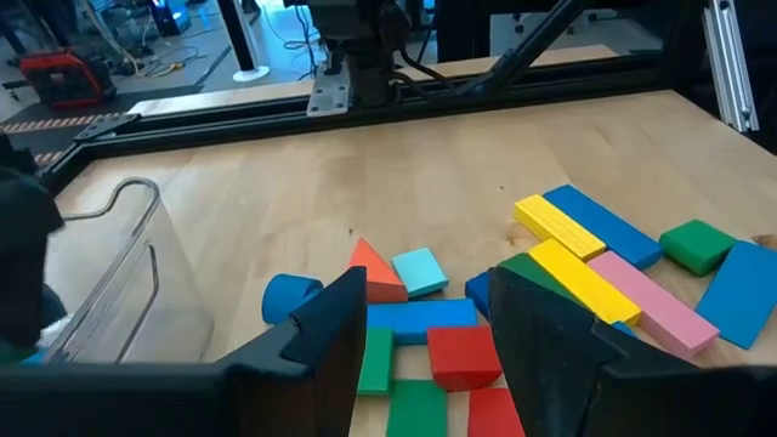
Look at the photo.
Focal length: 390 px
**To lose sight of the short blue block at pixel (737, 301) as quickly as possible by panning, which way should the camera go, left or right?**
left

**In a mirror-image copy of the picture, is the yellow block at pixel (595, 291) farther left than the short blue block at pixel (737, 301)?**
no

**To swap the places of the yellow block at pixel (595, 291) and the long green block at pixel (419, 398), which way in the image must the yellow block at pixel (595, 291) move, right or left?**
left

